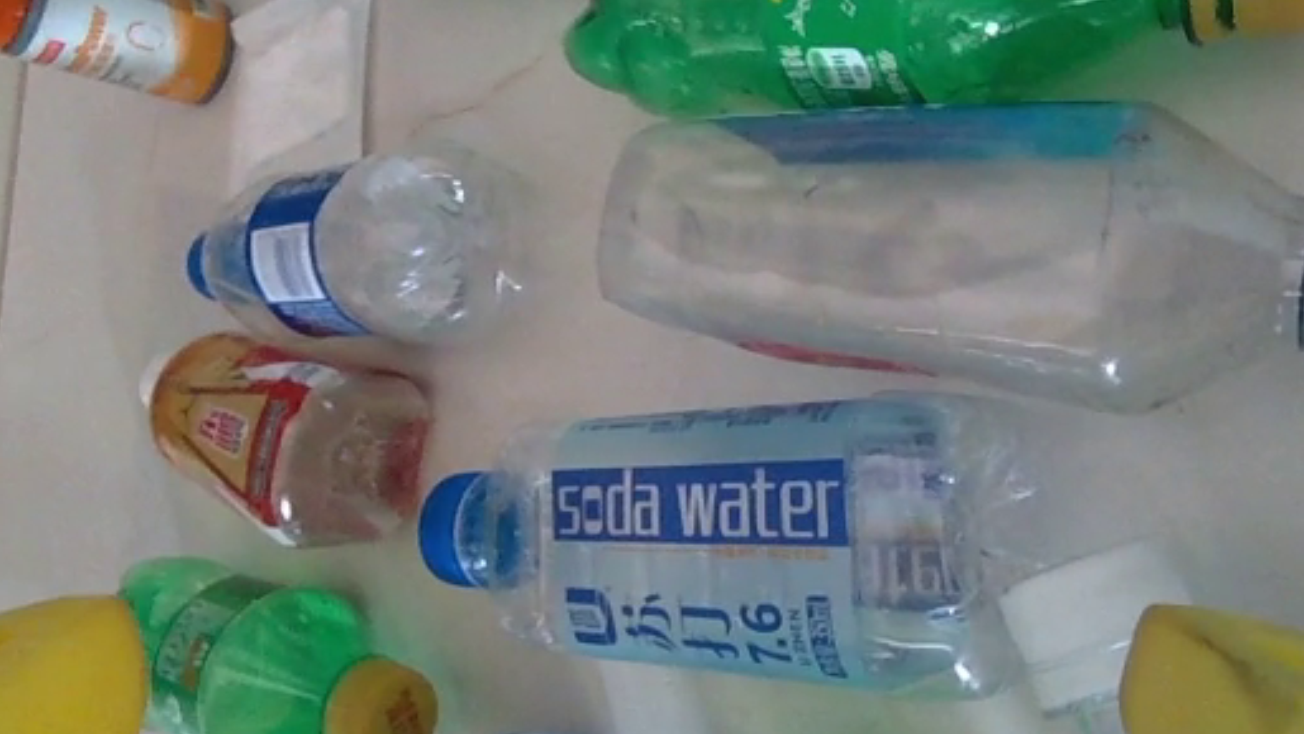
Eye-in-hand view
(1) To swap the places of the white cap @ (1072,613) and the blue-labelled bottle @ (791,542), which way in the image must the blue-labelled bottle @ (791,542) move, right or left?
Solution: right
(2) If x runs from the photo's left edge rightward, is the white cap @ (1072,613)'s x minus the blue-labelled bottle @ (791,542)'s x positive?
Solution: yes
